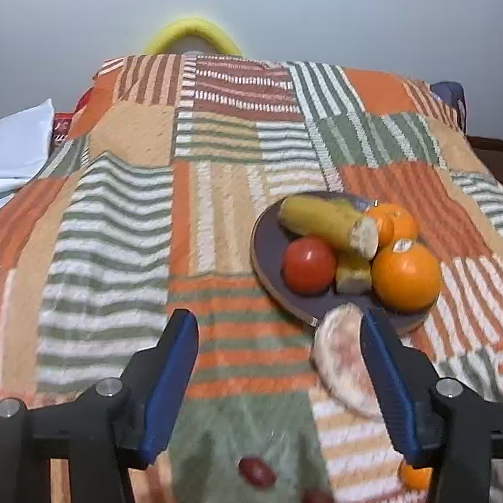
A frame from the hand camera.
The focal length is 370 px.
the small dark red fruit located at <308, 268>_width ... 4.7 cm
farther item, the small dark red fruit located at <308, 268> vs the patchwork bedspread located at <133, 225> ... The patchwork bedspread
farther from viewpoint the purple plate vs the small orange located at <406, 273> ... The purple plate
